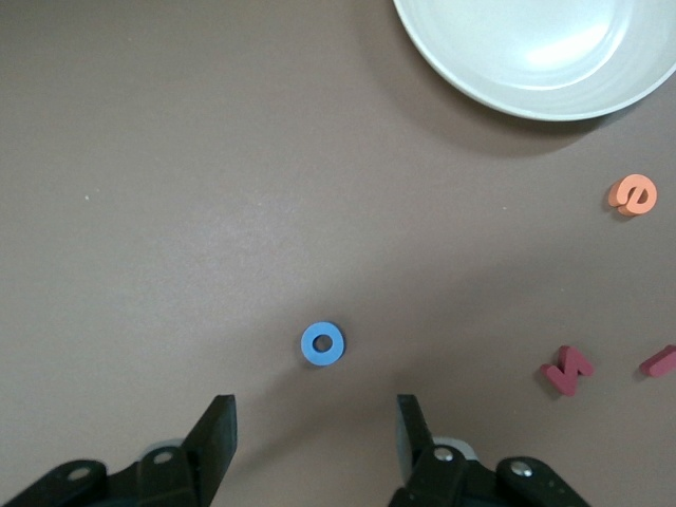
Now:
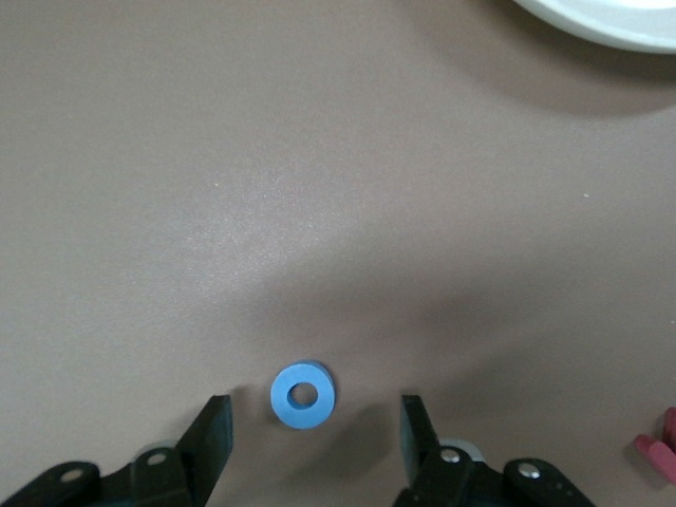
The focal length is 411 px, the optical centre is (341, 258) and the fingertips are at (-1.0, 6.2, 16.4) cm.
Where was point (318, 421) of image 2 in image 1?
[334, 360]
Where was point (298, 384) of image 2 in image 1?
[319, 336]
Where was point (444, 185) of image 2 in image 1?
[412, 203]
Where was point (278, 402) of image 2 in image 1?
[306, 348]
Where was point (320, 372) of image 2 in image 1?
[334, 327]
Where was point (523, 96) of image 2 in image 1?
[462, 143]
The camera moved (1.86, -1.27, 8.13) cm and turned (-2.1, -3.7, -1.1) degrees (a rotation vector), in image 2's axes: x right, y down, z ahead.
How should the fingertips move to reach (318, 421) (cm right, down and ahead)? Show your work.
In image 1: (334, 360)
Lens distortion: small
With the camera's turn undone = (334, 360) rotated by (2.1, 3.7, 1.1) degrees = (359, 344)
Disparity in y = 344 - 421 = -77 px
Pixels from centre = 344 - 258 = 86 px
Depth = (focal length × move down - pixels from centre × move ahead) / disparity = (411 × (-1.27) - 86 × 8.13) / (-77) = (-521.97 - 699.18) / (-77) = -1221.15 / (-77) = 15.9 cm
Right of the camera = (x - centre x) × depth / focal length = (318 - 341) × 15.9 / 411 = -0.9 cm
Down from the camera = (y - centre y) × depth / focal length = (421 - 258) × 15.9 / 411 = 6.3 cm
Offset = (right, down, depth) - fingertips = (-0.9, 6.3, 15.9) - (-1.0, 6.2, 16.4) = (0.1, 0.1, -0.5) cm
Would closing now pinch that exact spot? yes
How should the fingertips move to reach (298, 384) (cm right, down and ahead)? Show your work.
In image 1: (319, 336)
Lens distortion: small
With the camera's turn undone = (319, 336) rotated by (2.1, 3.7, 1.1) degrees = (344, 320)
Disparity in y = 320 - 384 = -64 px
Pixels from centre = 320 - 258 = 62 px
Depth = (focal length × move down - pixels from centre × move ahead) / disparity = (411 × (-1.27) - 62 × 8.13) / (-64) = (-521.97 - 504.06) / (-64) = -1026.03 / (-64) = 16.0 cm
Right of the camera = (x - centre x) × depth / focal length = (298 - 341) × 16.0 / 411 = -1.7 cm
Down from the camera = (y - centre y) × depth / focal length = (384 - 258) × 16.0 / 411 = 4.9 cm
Offset = (right, down, depth) - fingertips = (-1.7, 4.9, 16.0) - (-1.0, 6.2, 16.4) = (-0.7, -1.3, -0.4) cm
Would closing now pinch that exact spot? maybe
